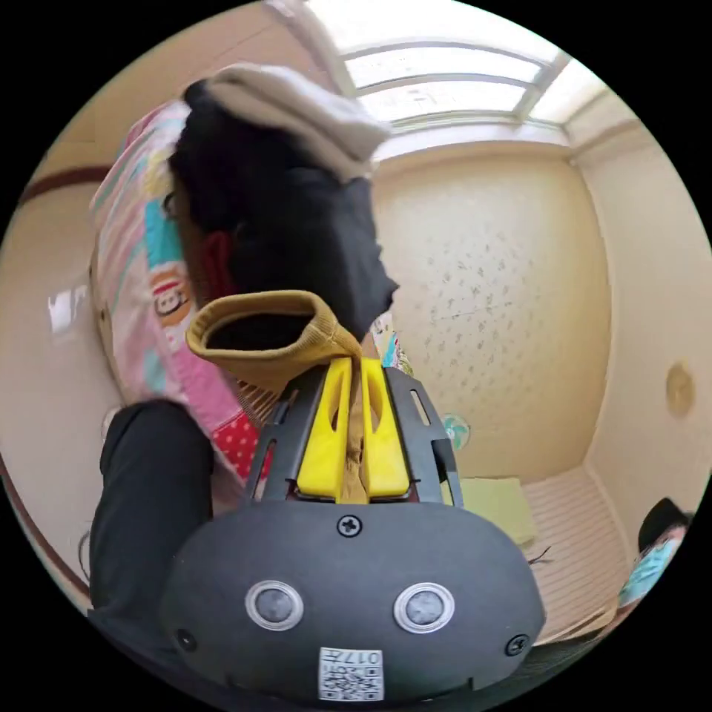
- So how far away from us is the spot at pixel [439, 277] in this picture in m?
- It's roughly 1.99 metres from the lens.
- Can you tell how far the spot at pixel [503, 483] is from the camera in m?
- It's about 2.32 metres away.
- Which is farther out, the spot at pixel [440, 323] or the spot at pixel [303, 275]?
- the spot at pixel [440, 323]
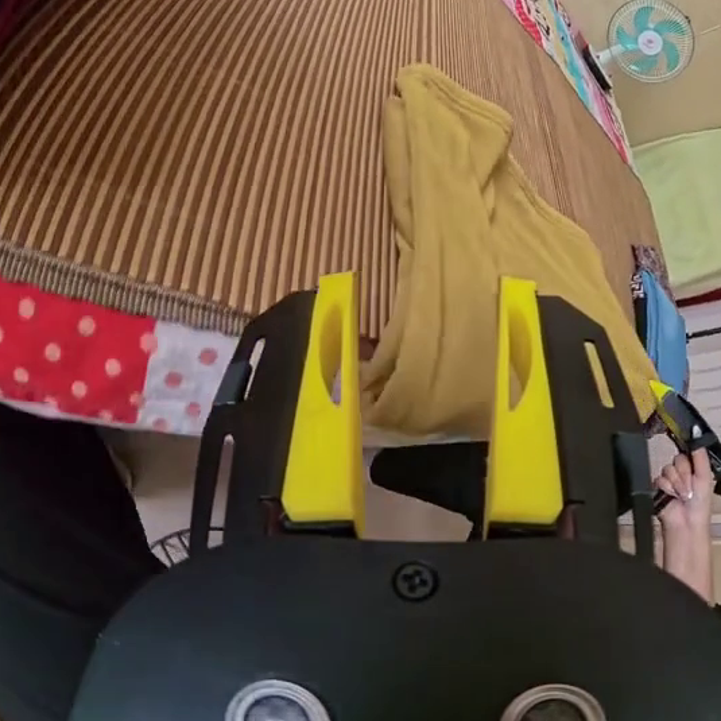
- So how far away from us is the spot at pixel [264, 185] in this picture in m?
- It's roughly 0.27 metres from the lens.
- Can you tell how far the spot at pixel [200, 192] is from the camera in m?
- It's about 0.24 metres away.
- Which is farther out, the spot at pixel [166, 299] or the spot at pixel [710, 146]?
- the spot at pixel [710, 146]
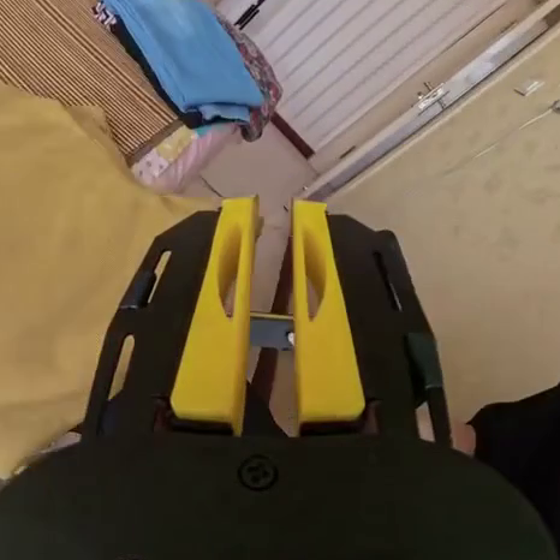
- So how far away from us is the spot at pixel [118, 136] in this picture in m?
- It's roughly 0.48 metres from the lens.
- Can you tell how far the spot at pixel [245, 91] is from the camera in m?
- It's about 0.74 metres away.
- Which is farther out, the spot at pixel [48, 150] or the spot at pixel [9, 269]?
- the spot at pixel [48, 150]
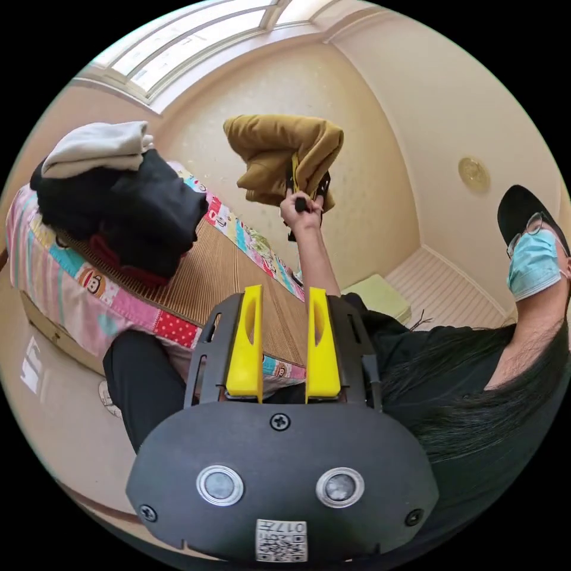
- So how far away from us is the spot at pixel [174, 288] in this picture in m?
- It's roughly 0.60 metres from the lens.
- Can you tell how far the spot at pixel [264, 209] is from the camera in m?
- It's about 2.17 metres away.
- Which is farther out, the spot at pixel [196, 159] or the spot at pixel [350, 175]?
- the spot at pixel [350, 175]
